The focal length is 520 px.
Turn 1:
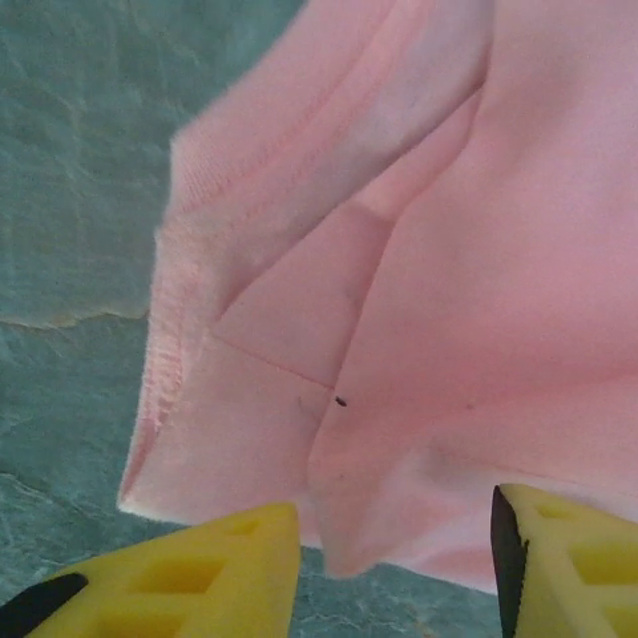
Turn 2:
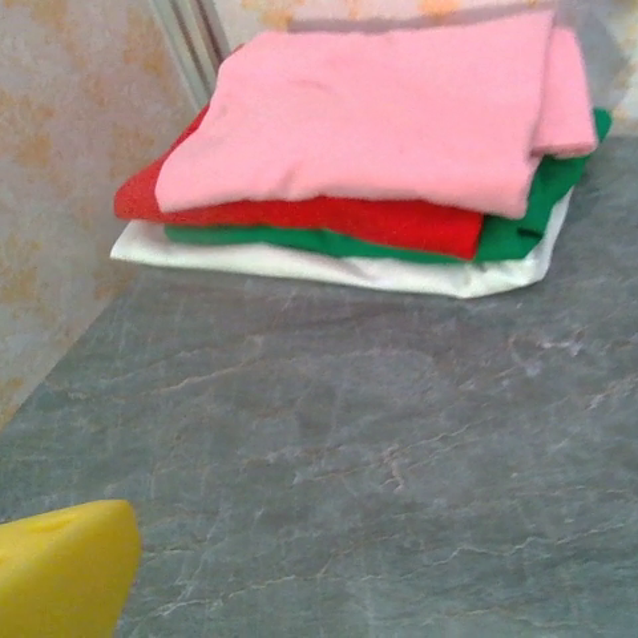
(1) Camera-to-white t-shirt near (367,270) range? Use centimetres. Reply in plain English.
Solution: It's about 31.5 centimetres away.
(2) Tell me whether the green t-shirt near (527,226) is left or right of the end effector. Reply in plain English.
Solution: I'd say right.
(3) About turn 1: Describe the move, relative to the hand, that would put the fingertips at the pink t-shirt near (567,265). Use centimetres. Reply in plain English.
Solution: 4.1 centimetres right, 3.0 centimetres up and 4.9 centimetres forward, relative to the hand.
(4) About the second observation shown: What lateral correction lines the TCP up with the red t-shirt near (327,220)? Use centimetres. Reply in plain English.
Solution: 3.9 centimetres left.
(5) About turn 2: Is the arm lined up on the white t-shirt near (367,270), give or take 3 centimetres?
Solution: No.
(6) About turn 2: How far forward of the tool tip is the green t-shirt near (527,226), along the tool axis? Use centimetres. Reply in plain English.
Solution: Around 21.5 centimetres to go.
